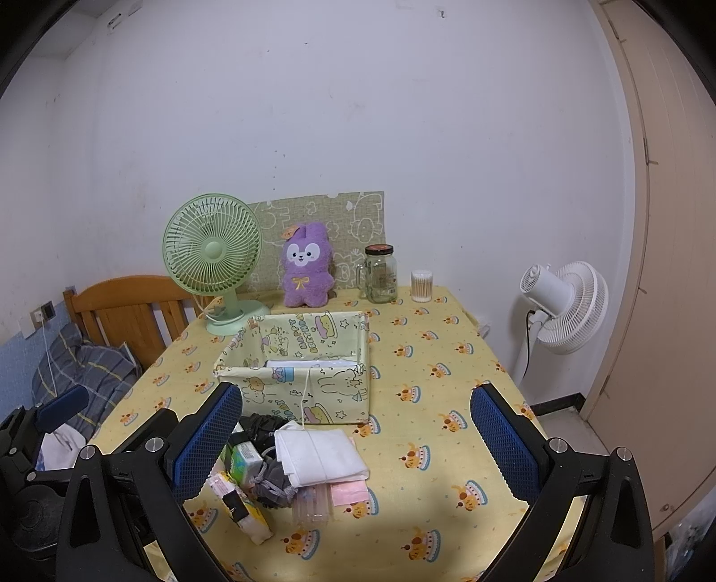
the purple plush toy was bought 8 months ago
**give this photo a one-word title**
tabletop

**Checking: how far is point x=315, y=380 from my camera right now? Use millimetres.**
approximately 313 mm

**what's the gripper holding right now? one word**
nothing

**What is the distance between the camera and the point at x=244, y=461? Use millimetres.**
approximately 238 mm

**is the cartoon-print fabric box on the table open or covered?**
it's open at the top.

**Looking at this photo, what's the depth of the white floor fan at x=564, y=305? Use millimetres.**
approximately 619 mm

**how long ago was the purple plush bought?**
it was bought 8 months ago.

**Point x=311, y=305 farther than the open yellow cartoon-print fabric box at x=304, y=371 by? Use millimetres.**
approximately 409 mm

